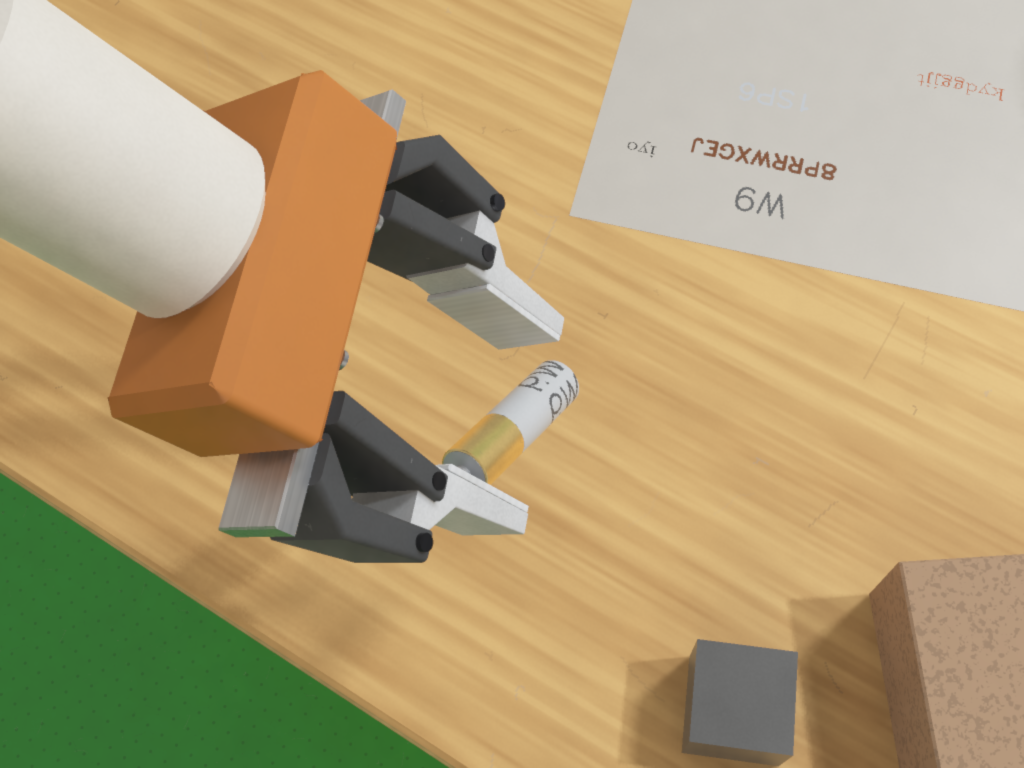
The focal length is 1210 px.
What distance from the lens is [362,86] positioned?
1.653 ft

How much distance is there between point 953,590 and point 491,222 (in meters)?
0.181

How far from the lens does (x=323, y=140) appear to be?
258mm

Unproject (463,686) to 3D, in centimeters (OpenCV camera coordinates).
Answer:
(-1.6, 10.0, 40.3)

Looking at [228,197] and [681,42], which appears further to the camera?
[681,42]

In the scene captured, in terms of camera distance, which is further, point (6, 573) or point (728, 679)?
point (6, 573)

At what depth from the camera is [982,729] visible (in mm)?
350

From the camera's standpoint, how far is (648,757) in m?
0.391

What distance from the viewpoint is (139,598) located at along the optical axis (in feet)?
4.138

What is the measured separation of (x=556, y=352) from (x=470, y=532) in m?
0.141

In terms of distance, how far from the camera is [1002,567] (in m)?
0.369

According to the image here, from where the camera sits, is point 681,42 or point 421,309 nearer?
point 421,309

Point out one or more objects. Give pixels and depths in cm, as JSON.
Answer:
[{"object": "battery", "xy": [514, 422], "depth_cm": 32.3}]

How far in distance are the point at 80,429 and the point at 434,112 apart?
0.187 meters

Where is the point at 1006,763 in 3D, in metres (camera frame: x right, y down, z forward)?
(0.141, 0.108, 0.346)

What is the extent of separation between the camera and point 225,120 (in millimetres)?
272

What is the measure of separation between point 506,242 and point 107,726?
930mm

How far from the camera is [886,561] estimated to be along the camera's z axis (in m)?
0.414
